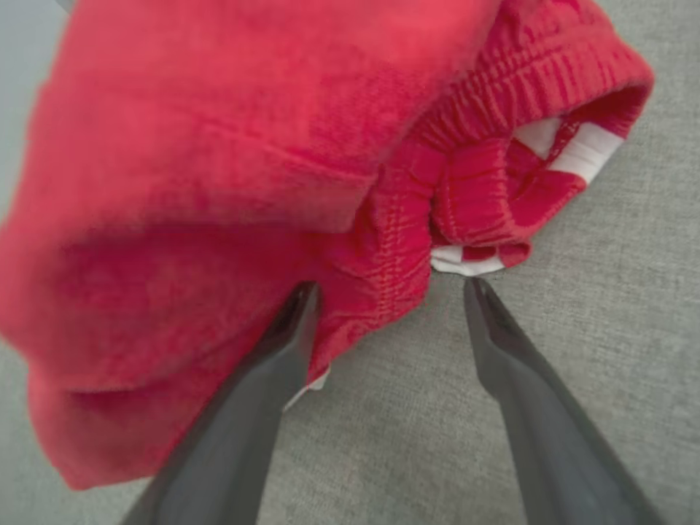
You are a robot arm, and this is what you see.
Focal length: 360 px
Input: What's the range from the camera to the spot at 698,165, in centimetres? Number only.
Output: 10.6
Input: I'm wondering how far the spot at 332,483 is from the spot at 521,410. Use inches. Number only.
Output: 3.0
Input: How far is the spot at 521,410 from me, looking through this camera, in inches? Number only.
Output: 2.7
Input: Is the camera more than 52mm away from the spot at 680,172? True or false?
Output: True.
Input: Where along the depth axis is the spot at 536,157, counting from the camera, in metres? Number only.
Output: 0.112
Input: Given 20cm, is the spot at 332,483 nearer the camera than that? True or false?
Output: True.
